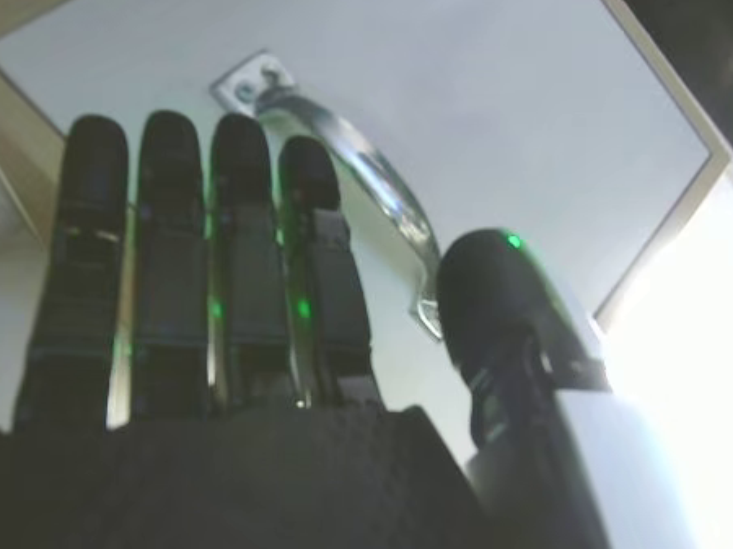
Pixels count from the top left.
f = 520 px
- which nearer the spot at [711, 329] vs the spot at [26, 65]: spot at [26, 65]
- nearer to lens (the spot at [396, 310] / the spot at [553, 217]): spot at [396, 310]
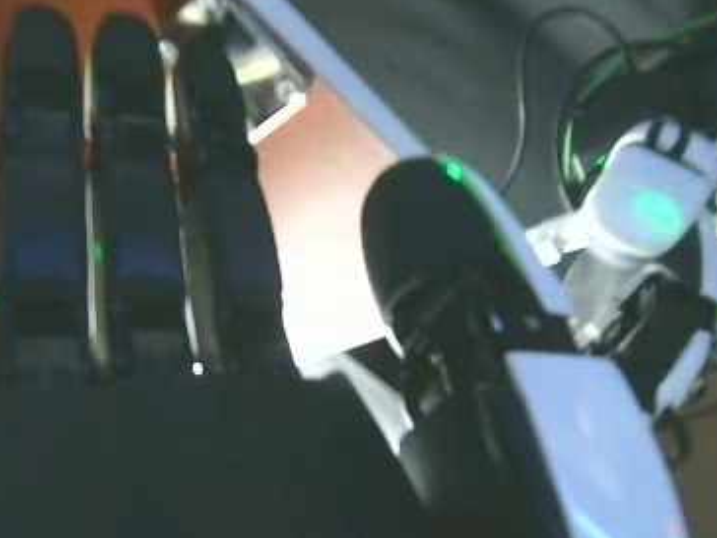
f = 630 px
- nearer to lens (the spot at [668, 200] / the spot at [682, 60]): spot at [668, 200]
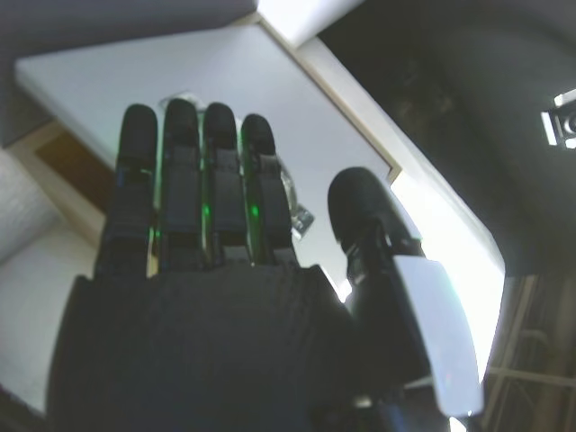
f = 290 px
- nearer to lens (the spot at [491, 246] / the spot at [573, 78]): spot at [573, 78]
